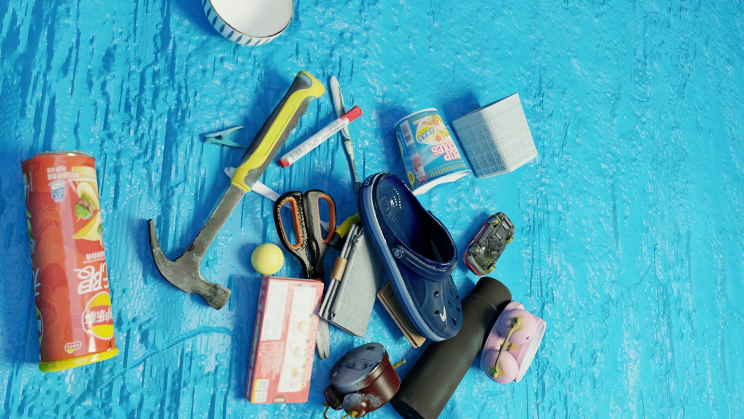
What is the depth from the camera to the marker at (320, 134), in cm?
74.6
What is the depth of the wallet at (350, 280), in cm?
71.8
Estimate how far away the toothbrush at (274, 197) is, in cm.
71.3
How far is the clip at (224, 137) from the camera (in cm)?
68.6
